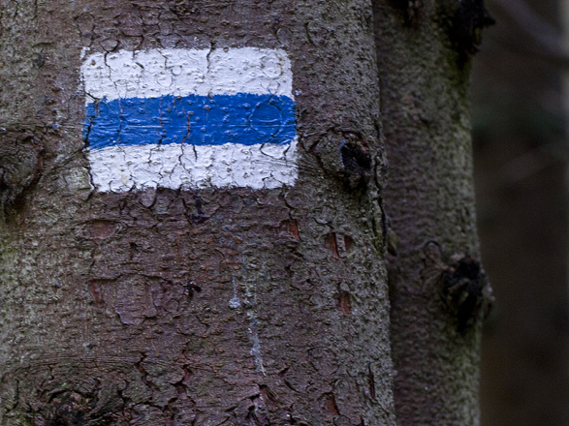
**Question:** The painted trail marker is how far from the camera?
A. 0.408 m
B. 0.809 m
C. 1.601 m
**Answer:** B

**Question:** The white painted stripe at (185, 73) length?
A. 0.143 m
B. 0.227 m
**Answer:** A

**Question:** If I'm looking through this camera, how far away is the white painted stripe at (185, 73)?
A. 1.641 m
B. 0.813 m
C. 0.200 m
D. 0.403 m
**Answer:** B

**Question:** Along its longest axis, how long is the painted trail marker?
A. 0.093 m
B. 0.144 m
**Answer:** B

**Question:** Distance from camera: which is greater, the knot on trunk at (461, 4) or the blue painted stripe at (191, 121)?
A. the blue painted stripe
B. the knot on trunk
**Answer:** B

